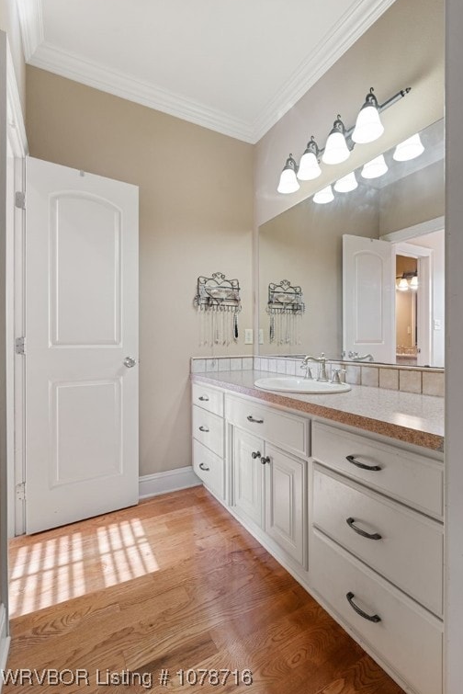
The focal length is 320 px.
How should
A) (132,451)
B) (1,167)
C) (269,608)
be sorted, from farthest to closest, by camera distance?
(132,451) → (269,608) → (1,167)

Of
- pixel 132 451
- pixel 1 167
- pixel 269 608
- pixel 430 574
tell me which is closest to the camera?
pixel 430 574

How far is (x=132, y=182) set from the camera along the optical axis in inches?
85.9

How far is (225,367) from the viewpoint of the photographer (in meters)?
2.49

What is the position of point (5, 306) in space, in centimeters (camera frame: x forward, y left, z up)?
(115, 81, 15)

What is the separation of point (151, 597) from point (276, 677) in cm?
59

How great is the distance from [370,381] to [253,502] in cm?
87

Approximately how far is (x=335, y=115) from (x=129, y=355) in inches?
73.9

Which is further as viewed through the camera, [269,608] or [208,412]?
[208,412]

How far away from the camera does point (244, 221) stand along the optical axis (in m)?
2.59

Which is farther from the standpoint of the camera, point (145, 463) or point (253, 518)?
point (145, 463)

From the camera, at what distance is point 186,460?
7.79ft

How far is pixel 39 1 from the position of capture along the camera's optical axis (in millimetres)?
1597

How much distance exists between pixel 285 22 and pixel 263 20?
0.12 metres

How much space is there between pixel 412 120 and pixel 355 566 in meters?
1.82

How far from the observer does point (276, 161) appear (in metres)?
2.35

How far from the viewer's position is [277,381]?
6.33 feet

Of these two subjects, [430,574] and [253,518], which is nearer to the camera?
[430,574]

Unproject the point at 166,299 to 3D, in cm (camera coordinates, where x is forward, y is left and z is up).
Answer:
(228, 46, 34)

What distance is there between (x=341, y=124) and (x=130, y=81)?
4.59 ft

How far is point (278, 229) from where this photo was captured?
239 cm

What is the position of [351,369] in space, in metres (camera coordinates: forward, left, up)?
(1.78, -0.66, -0.12)

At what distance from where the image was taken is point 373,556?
39.7 inches
